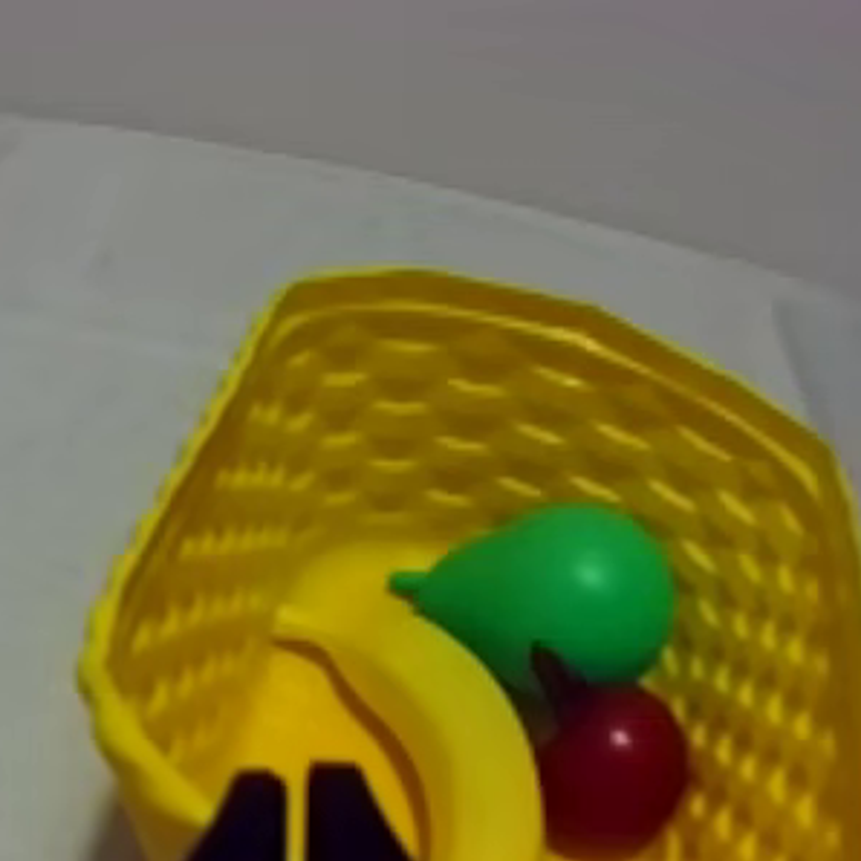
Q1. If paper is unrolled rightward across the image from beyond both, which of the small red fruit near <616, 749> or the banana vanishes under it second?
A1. the small red fruit

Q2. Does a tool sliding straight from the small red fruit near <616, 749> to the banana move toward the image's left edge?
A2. yes

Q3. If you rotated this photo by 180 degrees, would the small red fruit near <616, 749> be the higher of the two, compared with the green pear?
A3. yes

